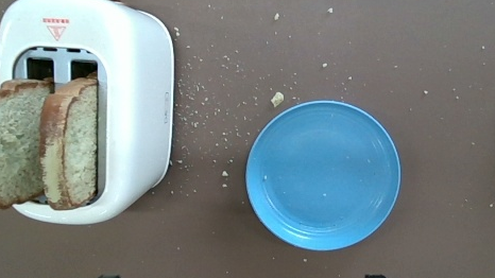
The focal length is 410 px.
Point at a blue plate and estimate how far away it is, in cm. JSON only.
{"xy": [324, 169], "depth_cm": 54.3}
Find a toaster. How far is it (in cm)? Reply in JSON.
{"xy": [60, 36], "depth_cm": 36.9}
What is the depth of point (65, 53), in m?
0.38
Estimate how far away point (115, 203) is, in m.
0.40
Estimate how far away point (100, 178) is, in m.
0.39
